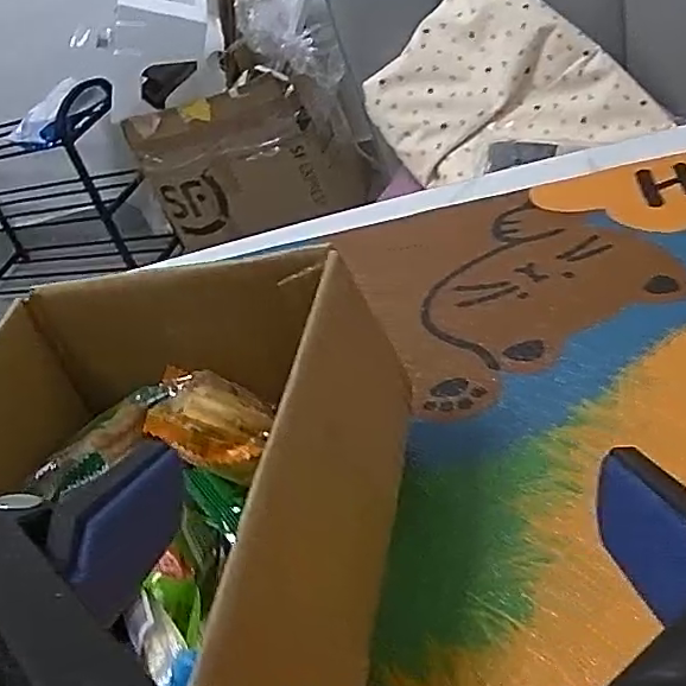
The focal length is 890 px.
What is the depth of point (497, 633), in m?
0.286
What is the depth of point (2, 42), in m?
2.089
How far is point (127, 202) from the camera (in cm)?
215.2
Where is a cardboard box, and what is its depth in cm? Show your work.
Pixel: (241, 162)
Opposite edges: (153, 192), (330, 132)
Span in the image = √((330 - 153)² + (192 - 132)²) = 187 px
Actual span ≈ 41.7 cm
Depth = focal length · actual span / span in the image = 890 · 41.7 / 187 = 198.5 cm
